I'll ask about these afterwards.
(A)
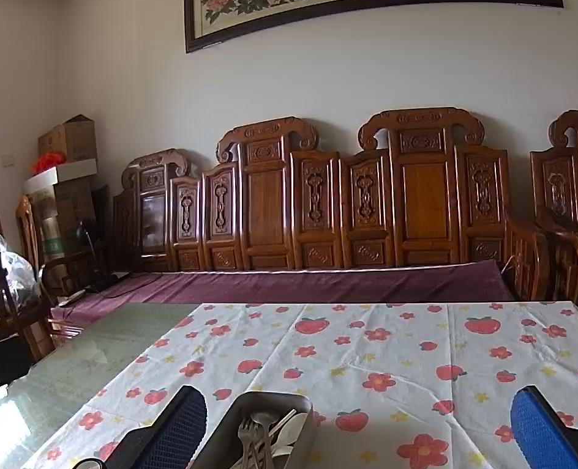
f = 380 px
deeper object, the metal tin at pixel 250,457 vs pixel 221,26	Pixel 221,26.
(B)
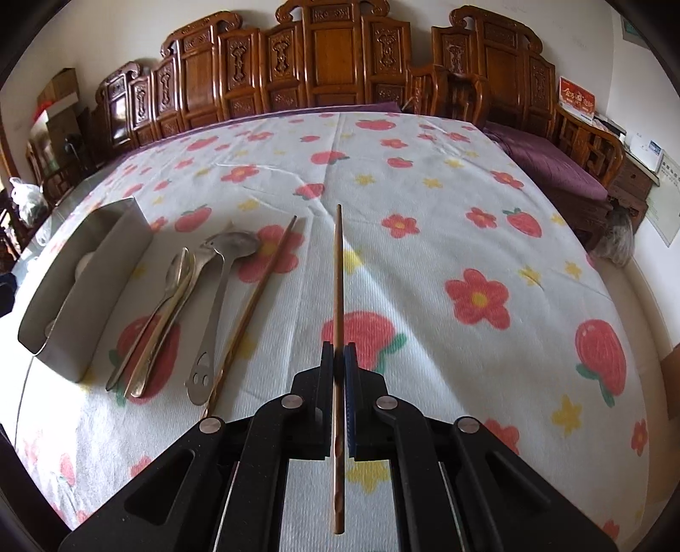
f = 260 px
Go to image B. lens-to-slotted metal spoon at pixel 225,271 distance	0.6 feet.
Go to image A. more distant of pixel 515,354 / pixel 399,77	Pixel 399,77.
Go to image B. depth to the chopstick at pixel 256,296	0.6 feet.
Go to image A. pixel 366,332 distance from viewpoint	2.5 feet.
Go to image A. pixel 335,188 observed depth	5.2 feet.
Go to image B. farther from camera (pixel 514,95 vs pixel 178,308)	Pixel 514,95.
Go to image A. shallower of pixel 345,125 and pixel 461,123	Pixel 461,123.
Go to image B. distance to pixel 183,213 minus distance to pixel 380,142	-0.3 feet.
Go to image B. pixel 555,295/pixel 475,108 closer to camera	Pixel 555,295.
